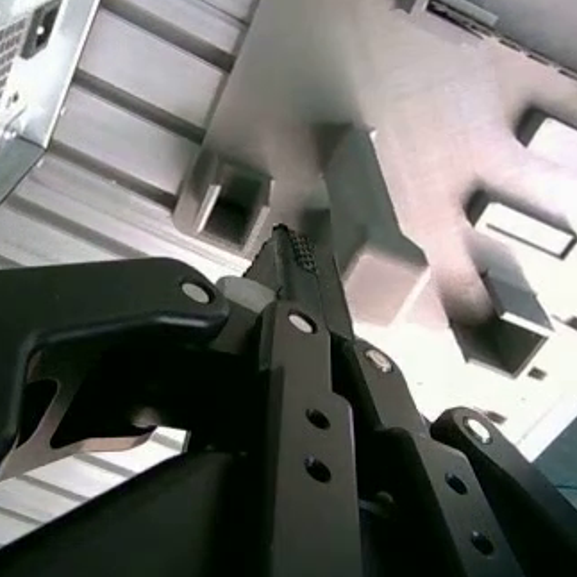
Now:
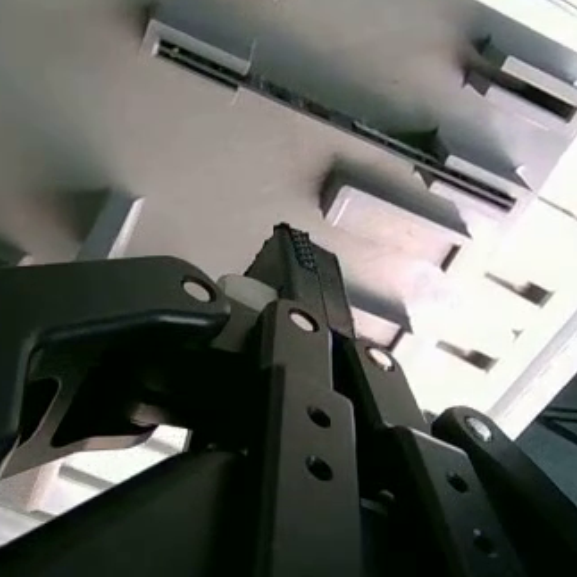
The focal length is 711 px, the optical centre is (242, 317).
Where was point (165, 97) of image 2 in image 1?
[408, 47]
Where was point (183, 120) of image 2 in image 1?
[420, 66]
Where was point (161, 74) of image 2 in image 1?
[409, 29]
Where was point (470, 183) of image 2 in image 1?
out of view
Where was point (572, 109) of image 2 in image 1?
out of view
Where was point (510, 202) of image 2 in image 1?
out of view
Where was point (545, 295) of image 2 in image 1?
out of view
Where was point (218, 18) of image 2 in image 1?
out of view
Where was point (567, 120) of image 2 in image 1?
out of view
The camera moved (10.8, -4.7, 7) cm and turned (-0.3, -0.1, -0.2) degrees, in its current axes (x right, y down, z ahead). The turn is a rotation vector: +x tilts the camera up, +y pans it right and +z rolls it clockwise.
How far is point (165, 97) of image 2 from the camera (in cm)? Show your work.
Same point in image 1: (408, 47)
Lens distortion: small
Corrected for the turn = (408, 47) rotated by (0.3, 0.1, 0.2) degrees = (411, 43)
Shift in x = 411 - 165 = 246 px
Pixels from centre = 411 - 242 = 169 px
Depth = (focal length * move right - pixels from centre * move ahead) / shift = (711 * 10.8 - 169 * 7) / 246 = (7678.8 - 1183) / 246 = 6495.8 / 246 = 26.4 cm
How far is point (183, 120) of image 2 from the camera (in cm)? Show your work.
Same point in image 1: (420, 66)
Lens distortion: small
Corrected for the turn = (420, 66) rotated by (0.3, 0.1, 0.2) degrees = (423, 62)
Shift in x = 423 - 183 = 240 px
Pixels from centre = 423 - 242 = 181 px
Depth = (focal length * move right - pixels from centre * move ahead) / shift = (711 * 10.8 - 181 * 7) / 240 = (7678.8 - 1267) / 240 = 6411.8 / 240 = 26.7 cm
